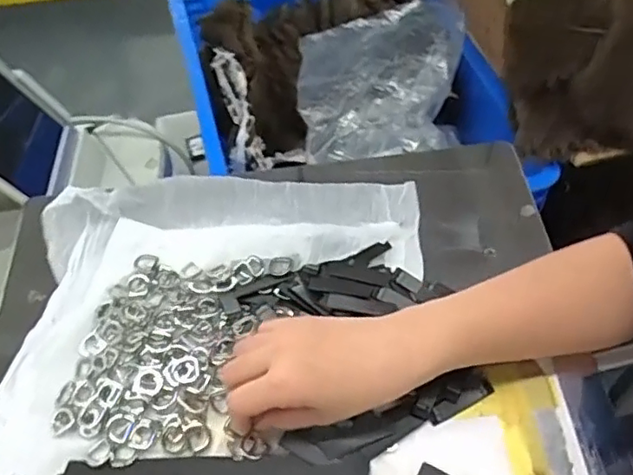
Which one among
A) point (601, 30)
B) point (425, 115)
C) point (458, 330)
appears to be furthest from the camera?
point (425, 115)

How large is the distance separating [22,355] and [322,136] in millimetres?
434

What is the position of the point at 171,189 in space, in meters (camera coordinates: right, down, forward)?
(-0.120, -0.040, 0.502)

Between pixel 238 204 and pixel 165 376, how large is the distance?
0.16m

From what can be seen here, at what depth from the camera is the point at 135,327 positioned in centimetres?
46.4

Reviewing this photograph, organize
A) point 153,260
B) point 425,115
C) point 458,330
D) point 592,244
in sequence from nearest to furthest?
1. point 458,330
2. point 592,244
3. point 153,260
4. point 425,115

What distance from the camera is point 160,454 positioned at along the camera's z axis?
0.41 meters

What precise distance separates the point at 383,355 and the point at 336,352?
0.03 metres

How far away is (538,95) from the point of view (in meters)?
0.61

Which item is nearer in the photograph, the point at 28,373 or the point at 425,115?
the point at 28,373

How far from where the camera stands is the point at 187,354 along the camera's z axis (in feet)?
1.46

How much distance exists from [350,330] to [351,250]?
0.10 metres

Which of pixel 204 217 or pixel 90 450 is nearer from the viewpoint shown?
pixel 90 450

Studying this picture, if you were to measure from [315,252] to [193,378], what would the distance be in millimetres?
135

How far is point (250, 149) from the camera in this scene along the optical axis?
74.3 centimetres

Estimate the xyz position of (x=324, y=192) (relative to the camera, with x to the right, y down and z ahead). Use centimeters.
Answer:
(0.7, -3.7, 49.9)

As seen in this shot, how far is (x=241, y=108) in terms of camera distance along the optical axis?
0.76m

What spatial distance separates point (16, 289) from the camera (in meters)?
0.51

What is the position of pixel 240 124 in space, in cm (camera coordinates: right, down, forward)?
(-9.4, -14.0, 75.3)

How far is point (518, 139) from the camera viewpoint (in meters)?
0.64

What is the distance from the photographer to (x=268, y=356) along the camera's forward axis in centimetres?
37.0

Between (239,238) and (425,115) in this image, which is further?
(425,115)

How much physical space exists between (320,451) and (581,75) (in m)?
0.45
